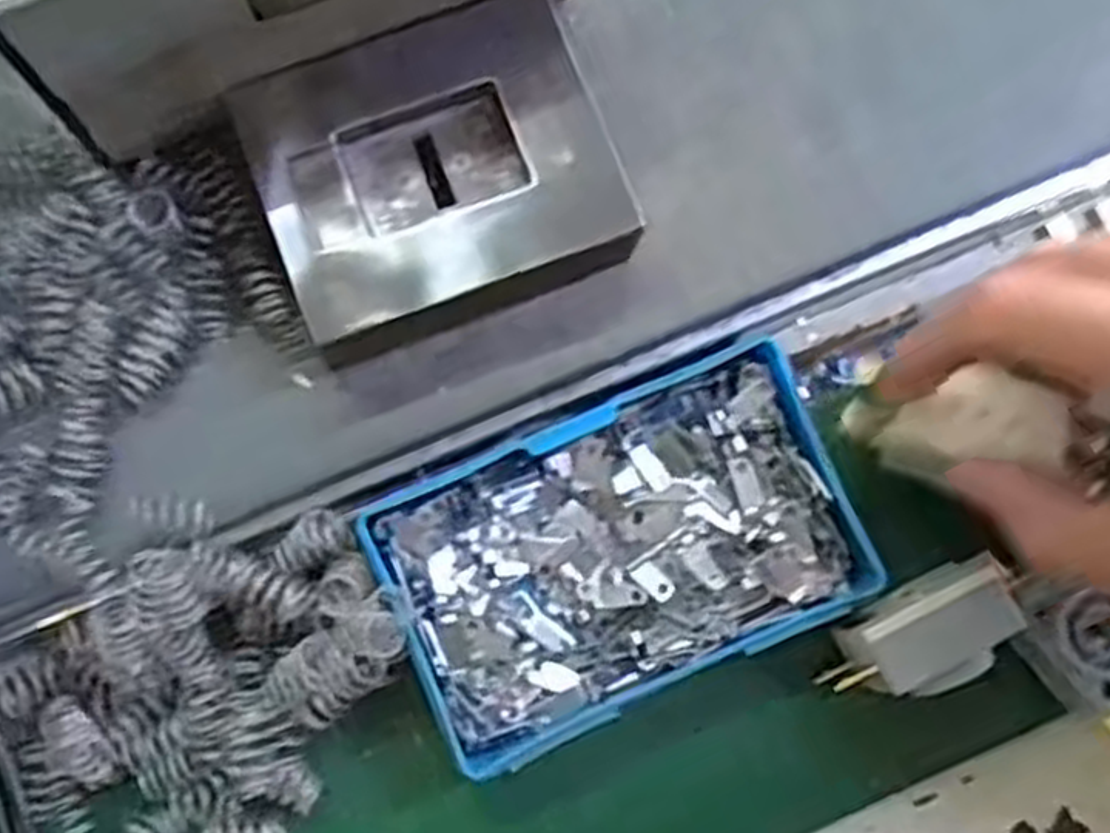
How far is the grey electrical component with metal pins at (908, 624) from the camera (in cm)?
27.8
